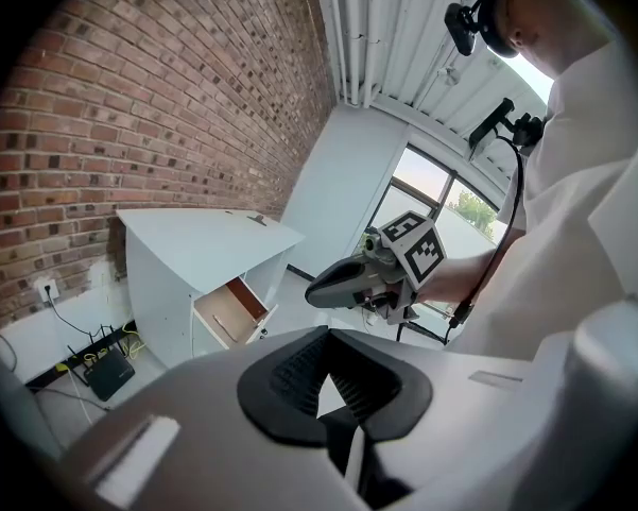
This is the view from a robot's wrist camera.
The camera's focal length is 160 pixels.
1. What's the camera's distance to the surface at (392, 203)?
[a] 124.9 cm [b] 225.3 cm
b
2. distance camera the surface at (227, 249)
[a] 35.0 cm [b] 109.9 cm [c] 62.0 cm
c
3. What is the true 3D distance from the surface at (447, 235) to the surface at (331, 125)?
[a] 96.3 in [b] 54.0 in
a
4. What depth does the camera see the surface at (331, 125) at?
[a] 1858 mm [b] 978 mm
a
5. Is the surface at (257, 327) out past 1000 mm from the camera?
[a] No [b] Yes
a
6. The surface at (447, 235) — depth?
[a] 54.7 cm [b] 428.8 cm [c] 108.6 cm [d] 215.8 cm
d
